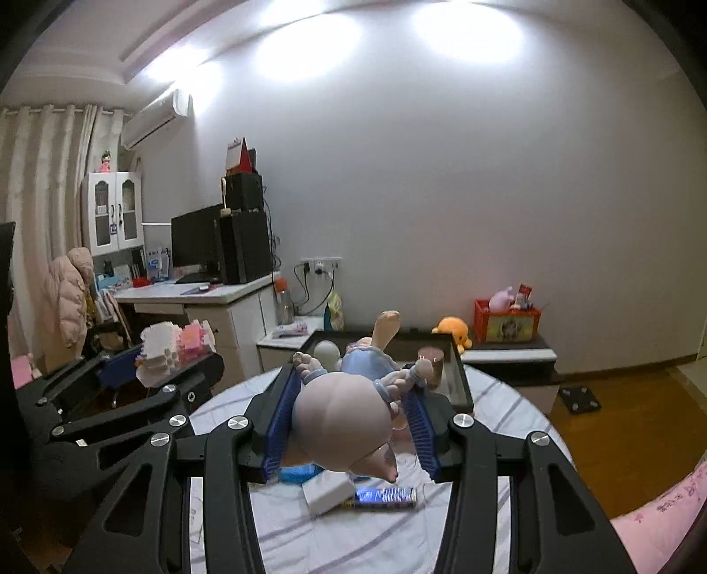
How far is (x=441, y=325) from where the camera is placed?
46.60 inches

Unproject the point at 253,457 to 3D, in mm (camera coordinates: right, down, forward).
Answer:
(-26, 43, 64)

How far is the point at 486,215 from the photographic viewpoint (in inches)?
48.11

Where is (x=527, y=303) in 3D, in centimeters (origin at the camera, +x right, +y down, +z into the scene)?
(92.7, 0.6, 118.8)

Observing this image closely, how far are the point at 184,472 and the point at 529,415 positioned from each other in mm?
416

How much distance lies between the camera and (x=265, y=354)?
1316 mm

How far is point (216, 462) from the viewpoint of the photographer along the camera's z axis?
5.5 centimetres

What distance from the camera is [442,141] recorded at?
3.831 ft

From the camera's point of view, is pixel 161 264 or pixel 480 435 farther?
pixel 161 264

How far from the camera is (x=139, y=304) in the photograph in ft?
4.265

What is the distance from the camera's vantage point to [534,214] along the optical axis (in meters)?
1.144

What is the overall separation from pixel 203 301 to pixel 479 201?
1.435 meters

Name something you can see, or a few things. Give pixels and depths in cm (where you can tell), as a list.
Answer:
- black open box (459, 379): 37.6 cm
- battery (384, 496): 22.3 cm
- brown jar (434, 357)
- blue dress (367, 363): 10.8 cm
- red toy crate (506, 324): 114.2 cm
- desk (228, 292): 114.9 cm

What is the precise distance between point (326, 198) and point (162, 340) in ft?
4.623

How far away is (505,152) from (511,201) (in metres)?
0.271

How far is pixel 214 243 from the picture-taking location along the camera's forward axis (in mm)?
1478

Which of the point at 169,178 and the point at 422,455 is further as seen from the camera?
the point at 169,178

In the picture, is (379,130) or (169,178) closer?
(379,130)
